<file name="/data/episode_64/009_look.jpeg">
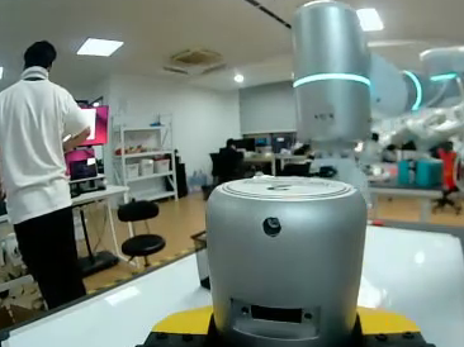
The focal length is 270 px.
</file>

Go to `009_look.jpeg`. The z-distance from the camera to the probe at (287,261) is 0.06 meters.
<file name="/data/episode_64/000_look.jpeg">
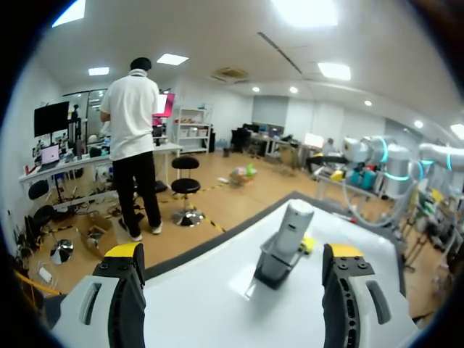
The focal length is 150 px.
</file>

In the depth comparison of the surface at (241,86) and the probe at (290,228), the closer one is the probe at (290,228).
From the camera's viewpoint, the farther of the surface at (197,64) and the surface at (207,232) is the surface at (197,64).
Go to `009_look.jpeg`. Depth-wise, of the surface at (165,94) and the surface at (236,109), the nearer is the surface at (165,94).
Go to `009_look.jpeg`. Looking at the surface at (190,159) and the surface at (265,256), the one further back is the surface at (190,159).
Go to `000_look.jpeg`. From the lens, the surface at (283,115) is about 5.00 meters away.
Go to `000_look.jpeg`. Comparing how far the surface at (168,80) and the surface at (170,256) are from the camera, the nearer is the surface at (170,256).
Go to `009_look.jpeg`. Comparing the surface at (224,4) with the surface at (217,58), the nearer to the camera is the surface at (224,4).
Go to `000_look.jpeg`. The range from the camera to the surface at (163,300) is 0.20 meters.
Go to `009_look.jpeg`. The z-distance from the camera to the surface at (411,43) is 2.92 meters.
